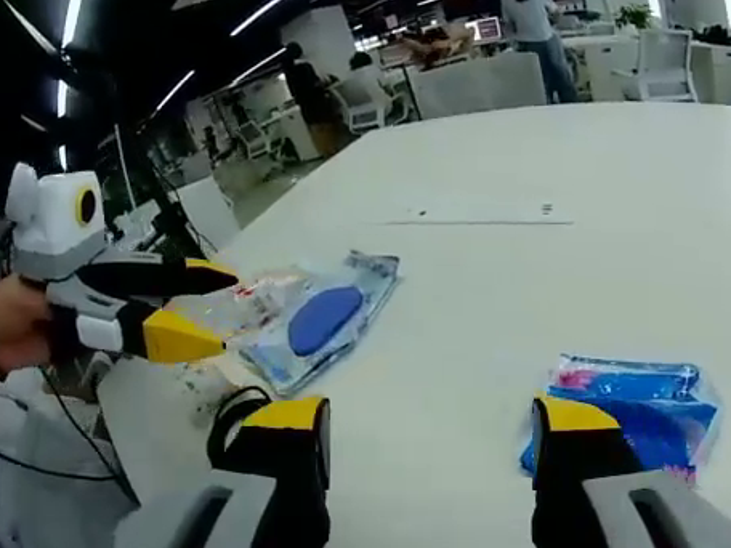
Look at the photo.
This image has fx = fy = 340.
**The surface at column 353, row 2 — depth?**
about 166.8 inches

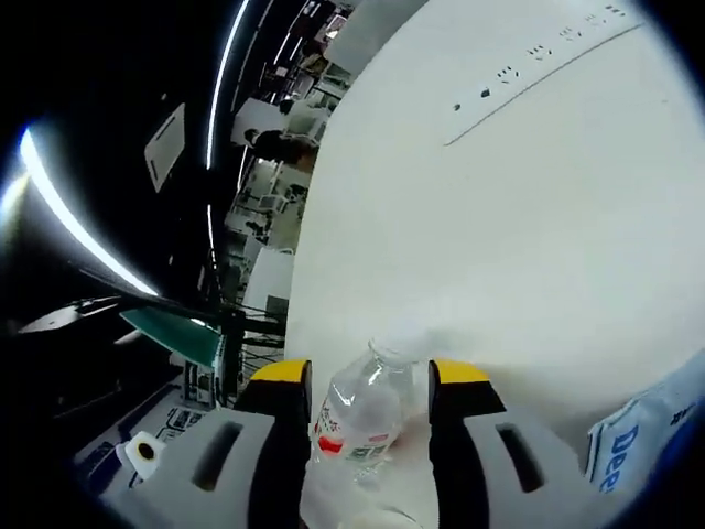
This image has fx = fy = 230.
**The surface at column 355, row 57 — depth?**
about 24.2 inches

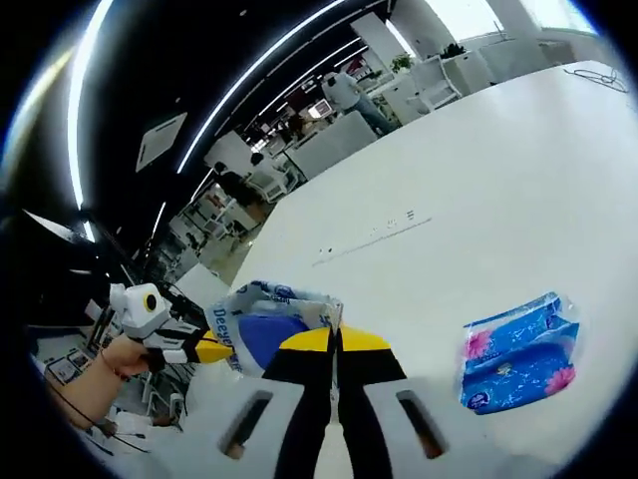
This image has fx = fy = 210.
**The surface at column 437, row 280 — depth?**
about 10.3 inches

